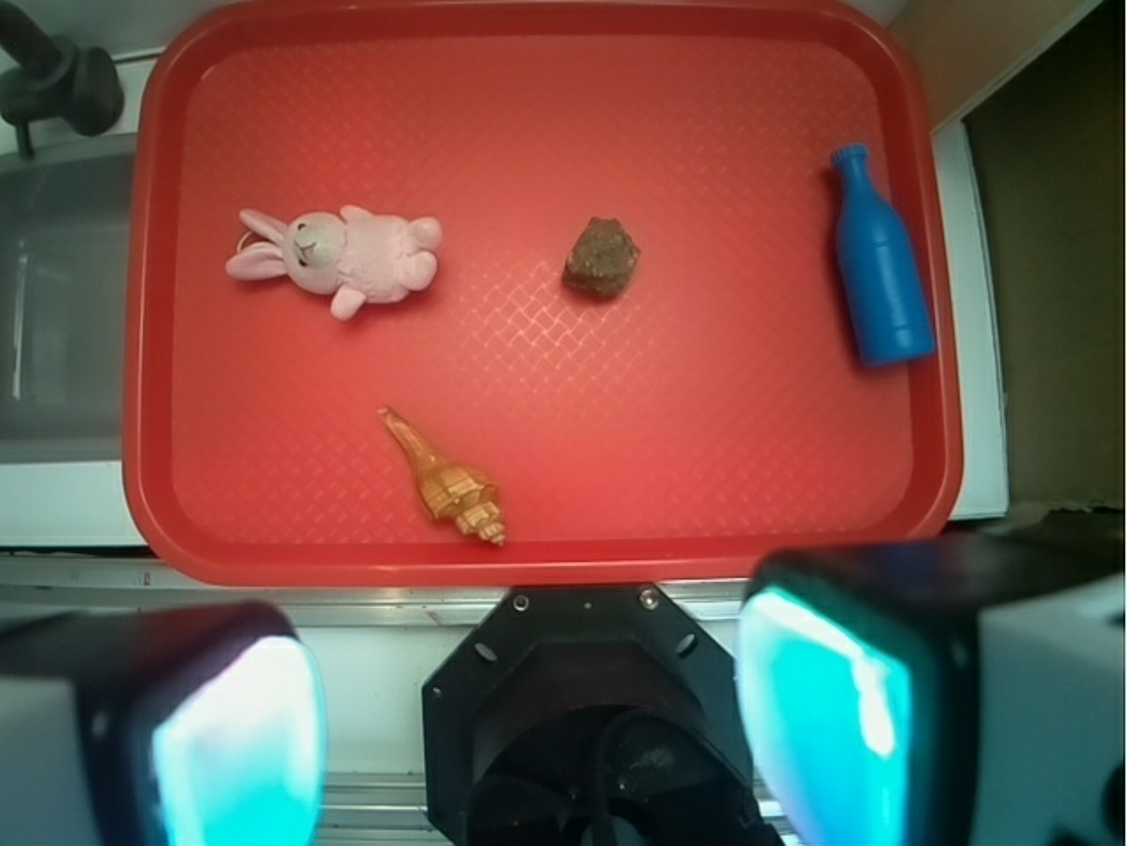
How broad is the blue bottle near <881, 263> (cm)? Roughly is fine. 3 cm.
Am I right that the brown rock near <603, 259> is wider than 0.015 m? Yes.
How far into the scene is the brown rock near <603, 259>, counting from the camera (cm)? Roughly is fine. 26 cm.
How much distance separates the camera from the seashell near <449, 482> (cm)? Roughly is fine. 26 cm.
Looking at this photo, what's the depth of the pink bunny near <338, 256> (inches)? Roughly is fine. 10 in.
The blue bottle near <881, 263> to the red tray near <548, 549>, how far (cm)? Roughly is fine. 21 cm.
